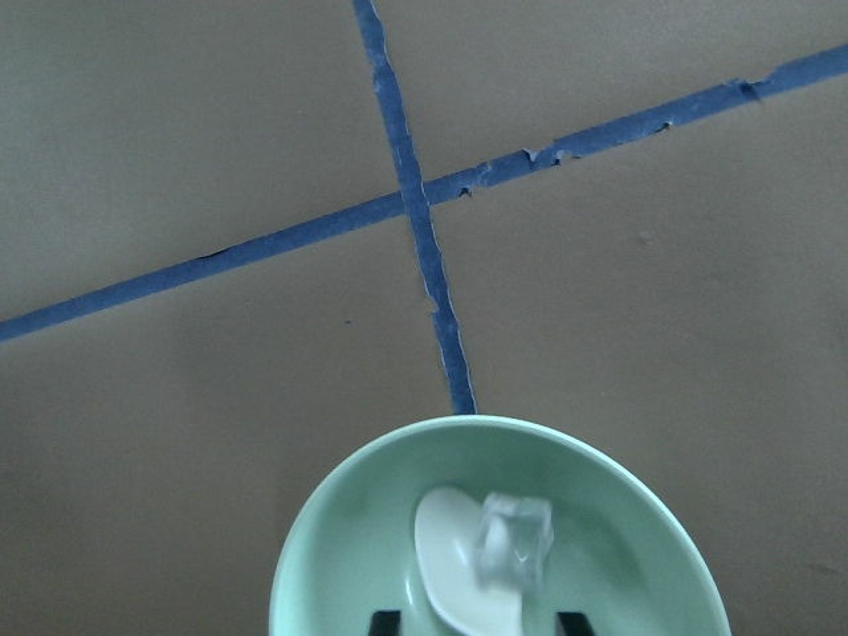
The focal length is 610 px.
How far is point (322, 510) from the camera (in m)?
0.197
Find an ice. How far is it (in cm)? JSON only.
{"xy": [517, 529], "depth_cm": 21.5}
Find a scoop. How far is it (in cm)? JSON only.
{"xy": [478, 610], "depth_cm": 21.2}
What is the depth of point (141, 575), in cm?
27.3
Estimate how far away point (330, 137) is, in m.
0.259
